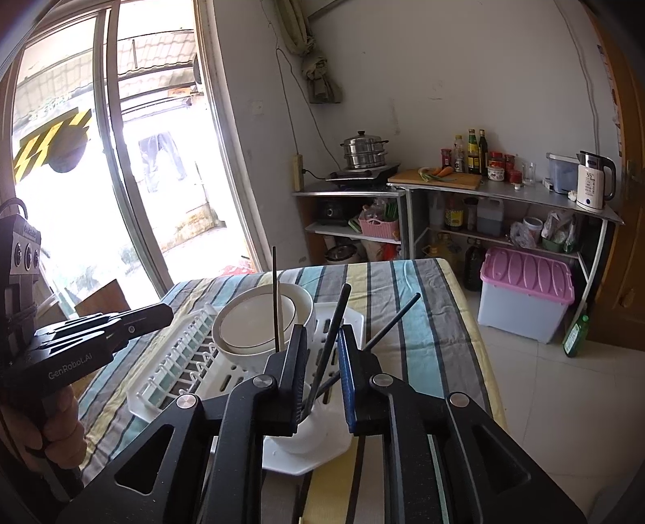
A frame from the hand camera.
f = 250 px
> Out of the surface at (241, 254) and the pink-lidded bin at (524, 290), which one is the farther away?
surface at (241, 254)
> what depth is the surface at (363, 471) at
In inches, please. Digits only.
7.5
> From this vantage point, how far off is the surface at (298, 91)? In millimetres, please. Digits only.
1378
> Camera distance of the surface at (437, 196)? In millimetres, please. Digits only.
1302
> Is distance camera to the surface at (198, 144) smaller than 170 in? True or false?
True
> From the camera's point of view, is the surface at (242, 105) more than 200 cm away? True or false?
False
